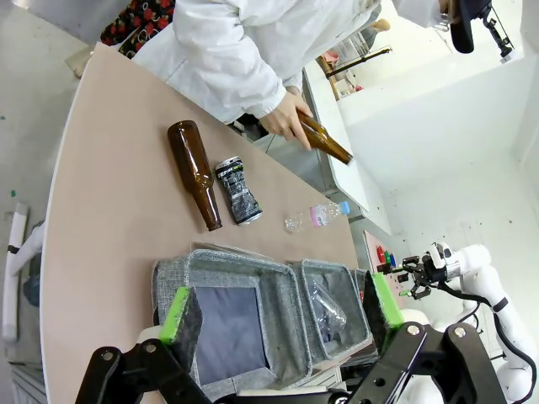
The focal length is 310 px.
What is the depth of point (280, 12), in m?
0.518
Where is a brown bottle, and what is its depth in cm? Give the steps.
Pixel: (184, 136)
Edge pixels: (179, 122), (214, 229)
Span in the image = sqrt((214 - 179)^2 + (229 - 122)^2) = 113 px
True span: about 19.2 cm
Depth = focal length * true span / span in the image = 310 * 19.2 / 113 = 52.7 cm
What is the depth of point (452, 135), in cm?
248.4
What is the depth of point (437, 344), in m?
0.089
